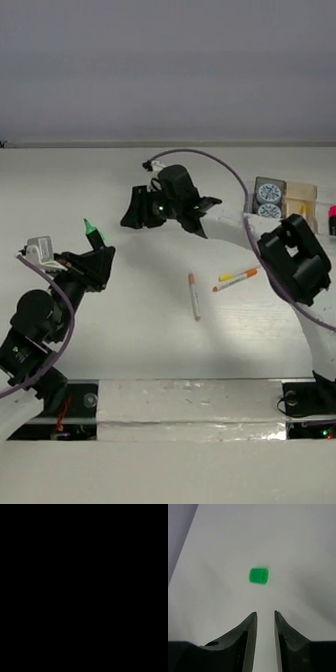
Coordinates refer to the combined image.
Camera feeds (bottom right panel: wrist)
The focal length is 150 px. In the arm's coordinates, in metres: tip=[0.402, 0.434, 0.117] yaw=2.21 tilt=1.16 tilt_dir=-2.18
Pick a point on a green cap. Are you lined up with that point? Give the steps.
Green cap: at (258, 575)
Going straight down, the gripper lands at: (300, 616)
Gap right in the picture ≈ -0.062 m
Gap up in the picture ≈ 0.069 m
Picture right, in the arm's axes = (cos(yaw), sin(yaw)) = (cos(2.21), sin(2.21)) = (-0.597, 0.803)
Picture up, in the arm's axes = (-sin(yaw), cos(yaw)) = (-0.803, -0.597)
Move = gap right * picture right + gap up * picture up = -0.062 * (-0.597, 0.803) + 0.069 * (-0.803, -0.597) = (-0.018, -0.091) m
Target = tip + move = (0.402, 0.434) + (-0.018, -0.091) = (0.384, 0.343) m
Distance to move = sqrt((-0.018)^2 + (-0.091)^2) = 0.093 m
Lined up (within 0.02 m)? 0.093 >= 0.02, so no
